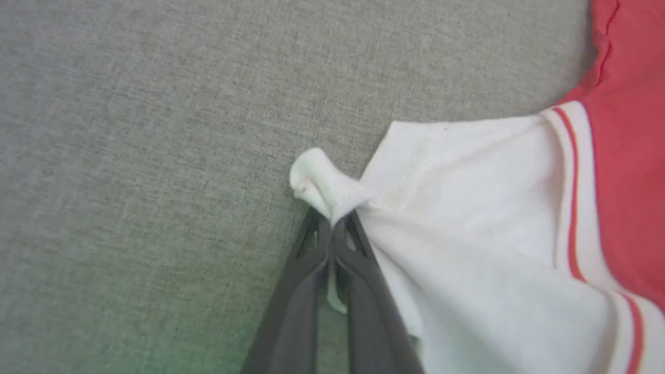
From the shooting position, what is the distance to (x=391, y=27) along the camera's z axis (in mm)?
136

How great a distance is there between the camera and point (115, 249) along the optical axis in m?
0.09

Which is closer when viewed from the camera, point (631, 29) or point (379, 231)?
point (379, 231)

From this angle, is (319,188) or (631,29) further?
(631,29)

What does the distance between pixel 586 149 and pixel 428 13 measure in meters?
0.09

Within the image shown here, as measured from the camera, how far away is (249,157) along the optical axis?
0.353ft

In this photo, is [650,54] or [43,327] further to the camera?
[650,54]

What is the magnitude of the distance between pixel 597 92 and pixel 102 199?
21.2 centimetres

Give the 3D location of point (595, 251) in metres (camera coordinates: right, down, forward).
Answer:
(0.103, 0.025, 0.125)

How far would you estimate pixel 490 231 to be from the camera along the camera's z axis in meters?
0.12

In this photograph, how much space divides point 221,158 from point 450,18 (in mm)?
120

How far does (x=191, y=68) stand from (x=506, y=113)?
12.7 centimetres

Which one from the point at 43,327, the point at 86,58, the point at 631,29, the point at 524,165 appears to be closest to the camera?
the point at 43,327

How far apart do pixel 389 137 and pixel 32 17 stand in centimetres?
13.9

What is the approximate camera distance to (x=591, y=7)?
0.17 metres

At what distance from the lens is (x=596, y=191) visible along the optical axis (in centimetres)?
13.1

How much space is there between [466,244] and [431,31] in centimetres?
9.2

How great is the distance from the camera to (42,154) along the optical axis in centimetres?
9.4

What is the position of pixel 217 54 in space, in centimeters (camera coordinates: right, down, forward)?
(-4.3, -4.9, 11.5)

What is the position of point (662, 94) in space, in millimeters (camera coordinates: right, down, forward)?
(168, -47, 160)

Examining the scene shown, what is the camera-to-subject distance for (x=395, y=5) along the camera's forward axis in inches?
5.52

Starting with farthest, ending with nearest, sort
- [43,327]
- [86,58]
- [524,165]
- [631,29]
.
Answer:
[631,29] > [524,165] > [86,58] > [43,327]

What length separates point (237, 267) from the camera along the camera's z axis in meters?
0.10
